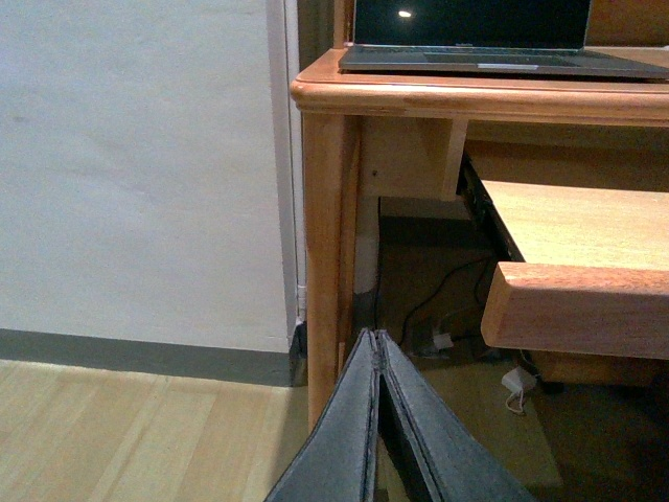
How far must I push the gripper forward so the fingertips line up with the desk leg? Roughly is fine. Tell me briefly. Something like 0.30 m.
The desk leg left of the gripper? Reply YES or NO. YES.
